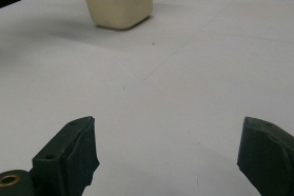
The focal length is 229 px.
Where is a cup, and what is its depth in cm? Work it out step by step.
Location: (120, 14)
Opposite edges: (91, 15), (151, 15)
Size in pixels = 151 - 91 = 60 px
Real size: about 9.0 cm
Distance = focal length * real size / size in pixels = 229 * 9.0 / 60 = 34.4 cm
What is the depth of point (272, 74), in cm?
21.6
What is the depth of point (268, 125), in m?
0.091
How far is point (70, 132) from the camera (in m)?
0.086
